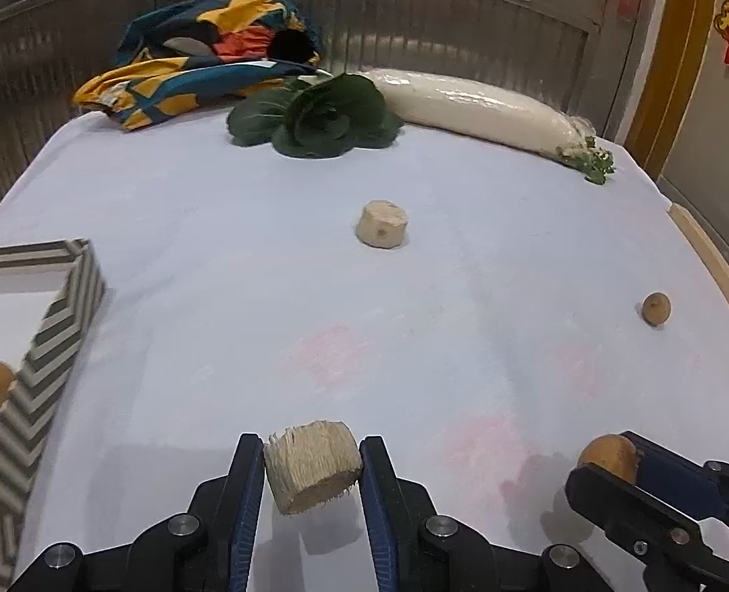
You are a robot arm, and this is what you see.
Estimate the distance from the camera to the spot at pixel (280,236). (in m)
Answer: 0.266
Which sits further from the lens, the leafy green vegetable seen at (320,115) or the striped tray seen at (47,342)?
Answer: leafy green vegetable
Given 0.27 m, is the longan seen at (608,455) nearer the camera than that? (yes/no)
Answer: Yes.
